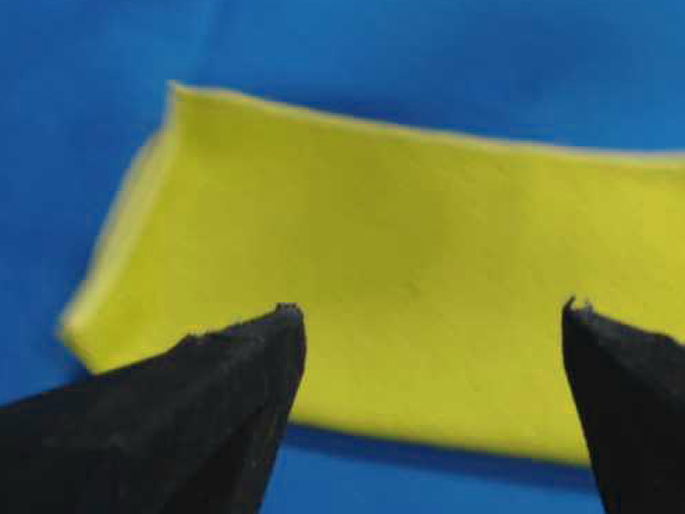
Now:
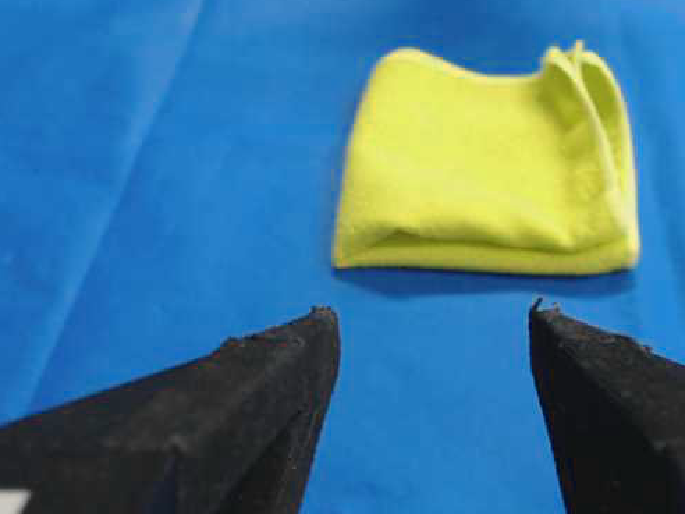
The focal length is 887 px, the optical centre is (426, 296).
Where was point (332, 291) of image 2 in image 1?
[360, 480]
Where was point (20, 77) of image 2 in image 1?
out of view
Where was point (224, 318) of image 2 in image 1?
out of view
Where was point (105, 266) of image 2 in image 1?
hidden
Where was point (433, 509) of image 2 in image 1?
out of view
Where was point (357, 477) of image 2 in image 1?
out of view
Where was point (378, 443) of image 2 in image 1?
out of view
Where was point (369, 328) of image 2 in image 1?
out of view
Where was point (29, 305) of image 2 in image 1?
out of view
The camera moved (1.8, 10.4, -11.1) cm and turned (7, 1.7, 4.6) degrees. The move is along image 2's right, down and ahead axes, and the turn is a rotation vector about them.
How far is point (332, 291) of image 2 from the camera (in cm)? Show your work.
Same point in image 1: (360, 480)
Lens distortion: small
With the camera's turn undone = (360, 480) rotated by (-7, -1.7, -4.6) degrees = (351, 603)
Parallax in y = 603 - 291 = 312 px
Pixels from centre = 603 - 296 = 307 px
Depth = (focal length × move down - pixels from centre × move ahead) / parallax = (887 × 10.4 - 307 × (-11.1)) / 312 = (9224.8 - (-3407.7)) / 312 = 12632.5 / 312 = 40.5 cm
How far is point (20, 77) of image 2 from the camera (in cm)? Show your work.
Same point in image 1: out of view, so can't triangulate
Depth ≈ 52.6 cm
